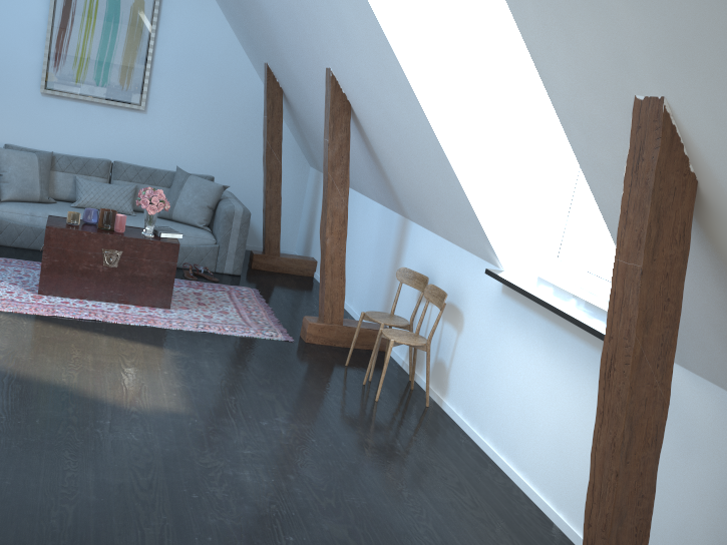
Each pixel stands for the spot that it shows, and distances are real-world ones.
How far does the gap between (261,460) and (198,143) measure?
17.2ft

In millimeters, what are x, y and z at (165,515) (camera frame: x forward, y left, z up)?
(3437, 775, -954)

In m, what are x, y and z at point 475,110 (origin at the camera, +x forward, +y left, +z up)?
(4.62, -0.57, 0.83)

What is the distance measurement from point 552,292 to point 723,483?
1528 millimetres

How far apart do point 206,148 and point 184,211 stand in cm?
113

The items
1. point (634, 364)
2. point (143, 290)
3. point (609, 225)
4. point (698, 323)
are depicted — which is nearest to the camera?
point (634, 364)

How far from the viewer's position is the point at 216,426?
14.5ft

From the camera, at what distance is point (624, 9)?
242 centimetres

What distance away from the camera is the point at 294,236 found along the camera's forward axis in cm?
926

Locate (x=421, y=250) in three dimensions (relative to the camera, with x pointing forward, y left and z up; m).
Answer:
(6.04, -0.39, 0.15)

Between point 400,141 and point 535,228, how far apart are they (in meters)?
0.99

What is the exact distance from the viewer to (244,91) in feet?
28.7

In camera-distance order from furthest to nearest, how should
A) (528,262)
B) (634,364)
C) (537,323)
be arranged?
1. (528,262)
2. (537,323)
3. (634,364)

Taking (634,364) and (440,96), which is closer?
(634,364)

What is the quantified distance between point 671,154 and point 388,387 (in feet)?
10.9

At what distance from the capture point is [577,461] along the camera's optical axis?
402 cm

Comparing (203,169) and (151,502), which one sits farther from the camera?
(203,169)

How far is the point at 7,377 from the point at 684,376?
323 cm

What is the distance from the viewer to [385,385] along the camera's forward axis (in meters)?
5.62

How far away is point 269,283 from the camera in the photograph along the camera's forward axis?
7.83 meters

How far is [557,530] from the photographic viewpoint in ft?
13.2

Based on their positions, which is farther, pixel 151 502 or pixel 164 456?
pixel 164 456

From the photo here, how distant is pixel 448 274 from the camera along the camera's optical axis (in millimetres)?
5580
